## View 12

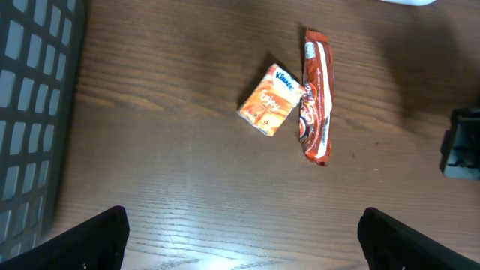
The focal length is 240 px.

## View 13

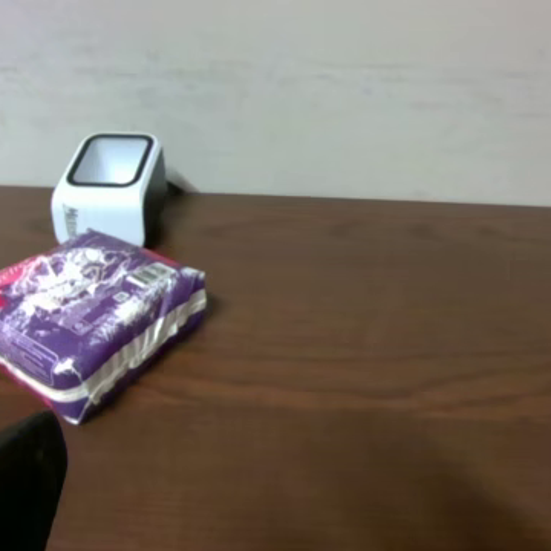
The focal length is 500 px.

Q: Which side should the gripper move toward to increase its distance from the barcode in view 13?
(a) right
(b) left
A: a
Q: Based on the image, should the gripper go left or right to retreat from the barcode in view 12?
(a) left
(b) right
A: a
